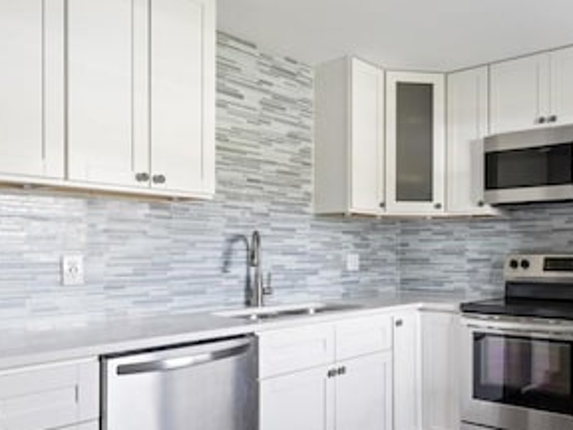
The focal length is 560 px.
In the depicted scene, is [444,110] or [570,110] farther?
[444,110]

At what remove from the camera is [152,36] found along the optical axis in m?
2.51

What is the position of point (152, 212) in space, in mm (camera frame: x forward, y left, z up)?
(2800, 588, 2)

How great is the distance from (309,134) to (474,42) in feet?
3.70

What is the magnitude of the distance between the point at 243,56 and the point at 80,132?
121cm

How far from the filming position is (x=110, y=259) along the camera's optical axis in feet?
8.68

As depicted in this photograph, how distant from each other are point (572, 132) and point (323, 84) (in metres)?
1.52

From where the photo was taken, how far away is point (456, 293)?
3.64 m

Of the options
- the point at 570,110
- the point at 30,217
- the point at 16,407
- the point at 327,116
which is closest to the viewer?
the point at 16,407

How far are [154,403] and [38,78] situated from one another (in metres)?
1.20

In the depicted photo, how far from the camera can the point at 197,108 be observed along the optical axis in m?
2.64

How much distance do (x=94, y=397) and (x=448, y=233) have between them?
2593mm

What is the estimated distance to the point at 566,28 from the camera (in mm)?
2723

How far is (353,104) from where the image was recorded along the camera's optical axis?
3.37 m

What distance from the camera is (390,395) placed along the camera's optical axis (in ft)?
9.80

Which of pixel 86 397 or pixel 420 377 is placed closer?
pixel 86 397

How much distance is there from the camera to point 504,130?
321 centimetres

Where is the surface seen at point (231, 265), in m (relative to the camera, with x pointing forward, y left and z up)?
(3.10, 0.26, -0.28)

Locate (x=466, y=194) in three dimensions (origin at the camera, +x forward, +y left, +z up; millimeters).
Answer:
(3376, -1149, 134)

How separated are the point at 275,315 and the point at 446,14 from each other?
1.77 m

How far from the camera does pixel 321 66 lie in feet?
11.7

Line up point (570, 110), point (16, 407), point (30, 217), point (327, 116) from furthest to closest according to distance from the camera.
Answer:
point (327, 116) → point (570, 110) → point (30, 217) → point (16, 407)

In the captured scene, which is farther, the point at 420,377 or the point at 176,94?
the point at 420,377
